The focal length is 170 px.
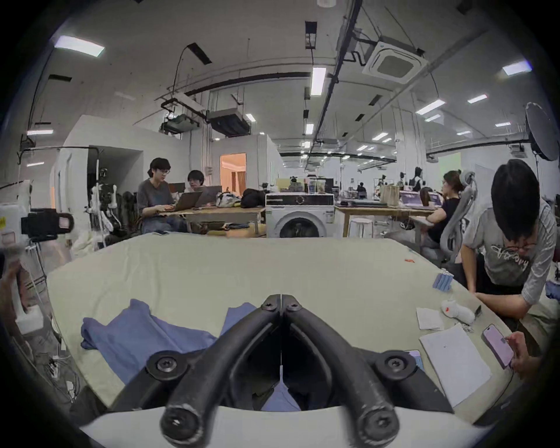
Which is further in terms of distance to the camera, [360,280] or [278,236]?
[278,236]

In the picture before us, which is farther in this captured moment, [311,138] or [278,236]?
[311,138]

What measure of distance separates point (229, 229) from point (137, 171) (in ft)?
14.275

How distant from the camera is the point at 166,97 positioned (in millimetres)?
3340

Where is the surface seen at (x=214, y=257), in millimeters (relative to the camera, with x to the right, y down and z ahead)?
(-325, 164, 770)

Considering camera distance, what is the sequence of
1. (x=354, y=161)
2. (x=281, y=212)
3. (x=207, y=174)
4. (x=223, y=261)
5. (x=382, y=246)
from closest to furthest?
(x=223, y=261), (x=382, y=246), (x=281, y=212), (x=207, y=174), (x=354, y=161)

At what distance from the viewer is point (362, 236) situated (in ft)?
6.983

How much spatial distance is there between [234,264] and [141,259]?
52.4 cm

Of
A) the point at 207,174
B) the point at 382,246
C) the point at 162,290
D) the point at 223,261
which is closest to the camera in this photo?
the point at 162,290

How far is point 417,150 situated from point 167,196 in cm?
741.3

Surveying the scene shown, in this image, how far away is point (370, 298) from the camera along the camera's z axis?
423mm

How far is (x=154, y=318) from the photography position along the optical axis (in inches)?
12.23

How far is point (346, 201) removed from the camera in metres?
1.412

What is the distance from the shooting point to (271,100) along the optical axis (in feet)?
19.923

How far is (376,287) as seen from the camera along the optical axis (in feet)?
1.559

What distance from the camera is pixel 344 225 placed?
4.602 ft

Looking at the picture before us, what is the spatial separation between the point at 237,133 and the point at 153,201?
5298 millimetres

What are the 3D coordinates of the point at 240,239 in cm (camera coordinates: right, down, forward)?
(-27.3, 10.2, 112.6)

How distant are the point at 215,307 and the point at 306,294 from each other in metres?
0.273

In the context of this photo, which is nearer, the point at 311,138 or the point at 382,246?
the point at 382,246

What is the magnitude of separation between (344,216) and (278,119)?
25.333 feet

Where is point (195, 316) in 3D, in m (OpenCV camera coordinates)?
(-0.221, 0.243, 0.356)

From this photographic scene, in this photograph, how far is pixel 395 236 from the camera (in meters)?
1.411
